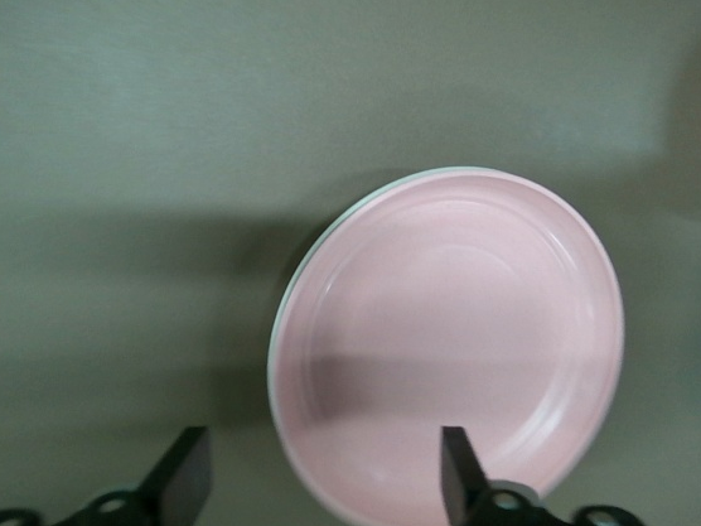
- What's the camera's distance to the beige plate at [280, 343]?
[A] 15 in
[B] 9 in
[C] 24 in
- [B]
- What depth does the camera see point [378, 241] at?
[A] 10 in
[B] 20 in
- [A]
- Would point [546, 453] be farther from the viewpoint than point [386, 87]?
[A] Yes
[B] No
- [A]
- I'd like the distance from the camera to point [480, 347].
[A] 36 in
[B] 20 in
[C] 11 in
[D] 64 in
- [C]
